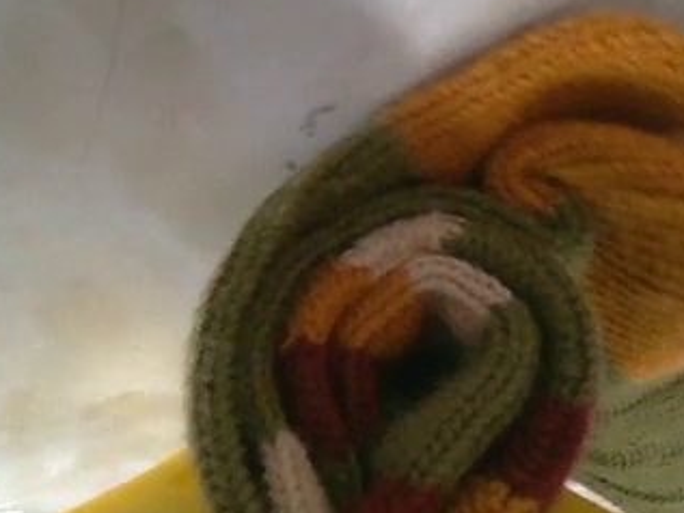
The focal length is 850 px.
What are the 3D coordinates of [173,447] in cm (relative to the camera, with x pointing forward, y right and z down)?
(11.3, -2.2, 2.5)

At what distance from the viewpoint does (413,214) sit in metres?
0.078

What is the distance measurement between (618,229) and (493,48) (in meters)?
0.022

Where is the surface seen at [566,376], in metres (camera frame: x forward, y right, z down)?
(0.074, 0.019, 0.010)

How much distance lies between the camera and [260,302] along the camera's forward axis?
7.5 centimetres

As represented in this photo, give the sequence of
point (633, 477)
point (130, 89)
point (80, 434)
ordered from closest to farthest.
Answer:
point (130, 89)
point (80, 434)
point (633, 477)

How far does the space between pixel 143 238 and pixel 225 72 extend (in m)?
0.020

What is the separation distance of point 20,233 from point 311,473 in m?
0.032

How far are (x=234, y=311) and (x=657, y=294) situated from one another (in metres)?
0.042

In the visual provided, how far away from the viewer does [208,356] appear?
0.072 m

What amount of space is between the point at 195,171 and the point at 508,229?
29mm

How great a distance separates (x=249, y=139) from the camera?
0.073 meters

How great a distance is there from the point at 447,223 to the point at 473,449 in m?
0.020

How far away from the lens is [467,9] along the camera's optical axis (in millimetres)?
70

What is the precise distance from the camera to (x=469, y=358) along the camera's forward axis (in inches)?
3.03

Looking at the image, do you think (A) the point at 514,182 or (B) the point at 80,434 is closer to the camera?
(A) the point at 514,182

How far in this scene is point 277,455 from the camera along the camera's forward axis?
69 millimetres

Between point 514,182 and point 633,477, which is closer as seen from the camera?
point 514,182

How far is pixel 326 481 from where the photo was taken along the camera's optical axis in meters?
0.071

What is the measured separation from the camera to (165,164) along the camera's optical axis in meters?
0.072

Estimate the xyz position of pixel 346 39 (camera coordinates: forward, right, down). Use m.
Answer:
(0.068, 0.000, -0.018)

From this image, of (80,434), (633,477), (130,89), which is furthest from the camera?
(633,477)
